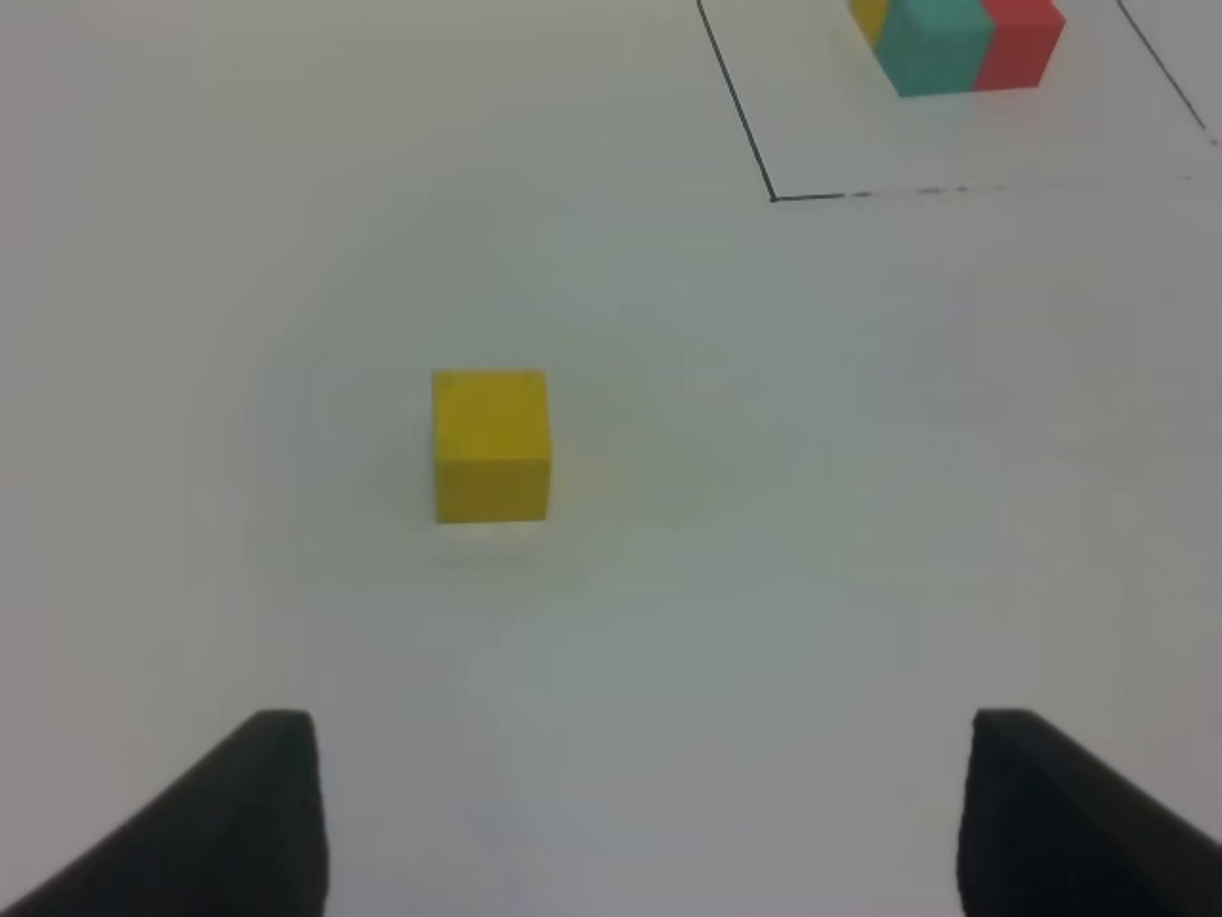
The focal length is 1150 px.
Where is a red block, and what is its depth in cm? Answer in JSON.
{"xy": [1024, 37], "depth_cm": 58.0}
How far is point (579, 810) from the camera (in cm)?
36.4
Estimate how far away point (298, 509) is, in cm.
41.9
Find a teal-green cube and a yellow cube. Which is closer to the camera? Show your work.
Teal-green cube: at (930, 48), depth ~ 57.6 cm
Yellow cube: at (489, 415), depth ~ 40.0 cm
Compare the depths: 40.0 < 57.6
Closer: yellow cube
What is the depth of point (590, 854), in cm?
35.6
